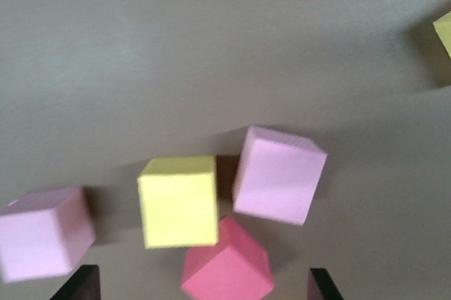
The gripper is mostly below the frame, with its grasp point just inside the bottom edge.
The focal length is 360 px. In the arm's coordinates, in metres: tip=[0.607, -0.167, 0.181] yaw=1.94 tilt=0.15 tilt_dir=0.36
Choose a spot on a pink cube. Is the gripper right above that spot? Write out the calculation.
Pink cube: at (226, 275)
Going straight down, the gripper lands at: (213, 192)
Offset right in the image ≈ 0.009 m
Offset up in the image ≈ -0.080 m
Image right, in the arm's axes = (cos(yaw), sin(yaw)) = (cos(1.94), sin(1.94)) = (-0.361, 0.933)
Image up, in the arm's axes = (-sin(yaw), cos(yaw)) = (-0.933, -0.361)
Move = offset right × image right + offset up × image up = 0.009 × (-0.361, 0.933) + (-0.080) × (-0.933, -0.361) = (0.071, 0.037) m
Target = tip + move = (0.607, -0.167) + (0.071, 0.037) = (0.678, -0.130) m
Length of the move = √(0.071² + 0.037²) = 0.080 m
Lined up (within 0.02 m)? 0.080 ≥ 0.02, so no
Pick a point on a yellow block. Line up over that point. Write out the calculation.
Yellow block: at (175, 185)
Going straight down, the gripper lands at: (213, 192)
Offset right in the image ≈ -0.031 m
Offset up in the image ≈ 0.006 m
Image right, in the arm's axes = (cos(yaw), sin(yaw)) = (cos(1.94), sin(1.94)) = (-0.361, 0.933)
Image up, in the arm's axes = (-sin(yaw), cos(yaw)) = (-0.933, -0.361)
Move = offset right × image right + offset up × image up = -0.031 × (-0.361, 0.933) + 0.006 × (-0.933, -0.361) = (0.006, -0.031) m
Target = tip + move = (0.607, -0.167) + (0.006, -0.031) = (0.613, -0.198) m
Length of the move = √(0.006² + (-0.031)²) = 0.032 m
Lined up to begin with (within 0.02 m)? 0.032 ≥ 0.02, so no
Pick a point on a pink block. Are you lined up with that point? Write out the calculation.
Pink block: at (39, 235)
Going straight down, the gripper lands at: (213, 192)
Offset right in the image ≈ -0.151 m
Offset up in the image ≈ -0.039 m
Image right, in the arm's axes = (cos(yaw), sin(yaw)) = (cos(1.94), sin(1.94)) = (-0.361, 0.933)
Image up, in the arm's axes = (-sin(yaw), cos(yaw)) = (-0.933, -0.361)
Move = offset right × image right + offset up × image up = -0.151 × (-0.361, 0.933) + (-0.039) × (-0.933, -0.361) = (0.091, -0.127) m
Target = tip + move = (0.607, -0.167) + (0.091, -0.127) = (0.698, -0.294) m
Length of the move = √(0.091² + (-0.127)²) = 0.156 m
Lined up (within 0.02 m)? 0.156 ≥ 0.02, so no
